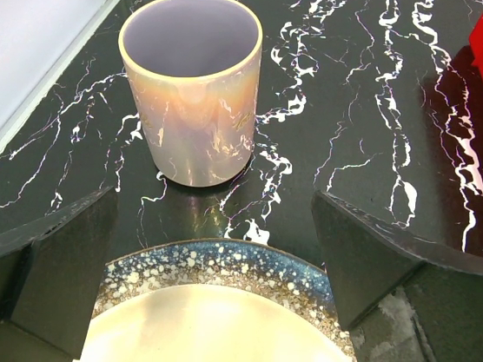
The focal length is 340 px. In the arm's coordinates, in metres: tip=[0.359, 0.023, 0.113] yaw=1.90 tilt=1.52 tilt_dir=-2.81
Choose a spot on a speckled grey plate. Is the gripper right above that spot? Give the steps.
Speckled grey plate: at (262, 270)
Spot straight below the gripper: (219, 269)
Gap right in the image: about 0.027 m
Gap up in the image: about -0.001 m
Image right, in the arm's axes = (cos(yaw), sin(yaw)) = (cos(1.90), sin(1.90)) = (-0.323, 0.946)
Image up, in the arm's axes = (-sin(yaw), cos(yaw)) = (-0.946, -0.323)
Move = gap right * image right + gap up * image up = 0.027 * (-0.323, 0.946) + (-0.001) * (-0.946, -0.323) = (-0.008, 0.026) m
New position = tip + move = (0.359, 0.023) + (-0.008, 0.026) = (0.351, 0.049) m
Length of the move = sqrt((-0.008)^2 + 0.026^2) = 0.027 m
Lined up (within 0.02 m)? 0.027 >= 0.02, so no
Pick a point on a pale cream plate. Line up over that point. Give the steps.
Pale cream plate: at (195, 322)
Spot straight below the gripper: (219, 269)
Gap right in the image: about -0.016 m
Gap up in the image: about -0.031 m
Image right, in the arm's axes = (cos(yaw), sin(yaw)) = (cos(1.90), sin(1.90)) = (-0.323, 0.946)
Image up, in the arm's axes = (-sin(yaw), cos(yaw)) = (-0.946, -0.323)
Move = gap right * image right + gap up * image up = -0.016 * (-0.323, 0.946) + (-0.031) * (-0.946, -0.323) = (0.034, -0.005) m
New position = tip + move = (0.359, 0.023) + (0.034, -0.005) = (0.393, 0.018) m
Length of the move = sqrt(0.034^2 + (-0.005)^2) = 0.034 m
Lined up already (within 0.02 m)? 0.034 >= 0.02, so no
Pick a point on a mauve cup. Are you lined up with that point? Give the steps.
Mauve cup: at (190, 45)
Spot straight below the gripper: (219, 269)
Gap right in the image: about -0.020 m
Gap up in the image: about 0.138 m
Image right, in the arm's axes = (cos(yaw), sin(yaw)) = (cos(1.90), sin(1.90)) = (-0.323, 0.946)
Image up, in the arm's axes = (-sin(yaw), cos(yaw)) = (-0.946, -0.323)
Move = gap right * image right + gap up * image up = -0.020 * (-0.323, 0.946) + 0.138 * (-0.946, -0.323) = (-0.124, -0.063) m
New position = tip + move = (0.359, 0.023) + (-0.124, -0.063) = (0.235, -0.040) m
Length of the move = sqrt((-0.124)^2 + (-0.063)^2) = 0.139 m
Lined up (within 0.02 m)? 0.139 >= 0.02, so no
